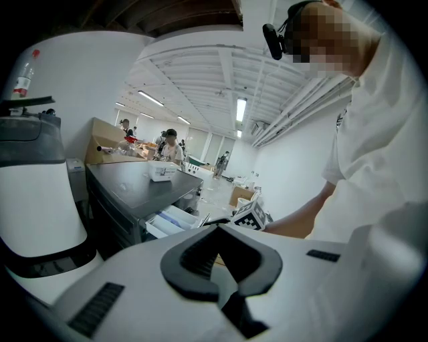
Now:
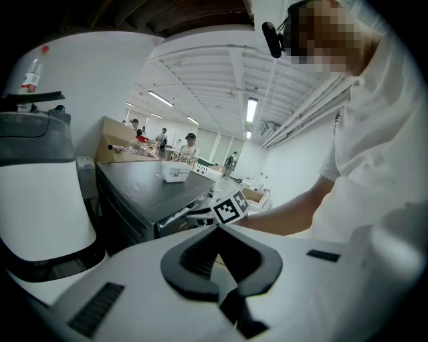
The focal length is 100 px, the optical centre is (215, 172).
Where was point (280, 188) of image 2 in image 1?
[270, 185]
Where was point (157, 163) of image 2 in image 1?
[144, 163]
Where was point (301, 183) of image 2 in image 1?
[290, 180]
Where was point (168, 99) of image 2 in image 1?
[158, 98]
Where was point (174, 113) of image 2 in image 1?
[165, 112]
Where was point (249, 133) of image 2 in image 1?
[239, 132]
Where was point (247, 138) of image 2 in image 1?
[238, 137]
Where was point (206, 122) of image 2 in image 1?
[197, 121]
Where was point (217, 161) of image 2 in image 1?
[209, 160]
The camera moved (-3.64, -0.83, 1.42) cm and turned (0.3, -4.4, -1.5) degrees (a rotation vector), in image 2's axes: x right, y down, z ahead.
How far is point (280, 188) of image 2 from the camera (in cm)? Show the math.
Same point in image 1: (270, 185)
Lens distortion: too large to triangulate
Depth ≈ 223.9 cm
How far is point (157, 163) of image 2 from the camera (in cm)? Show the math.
Same point in image 1: (144, 163)
Lens distortion: too large to triangulate
Depth ≈ 70.3 cm
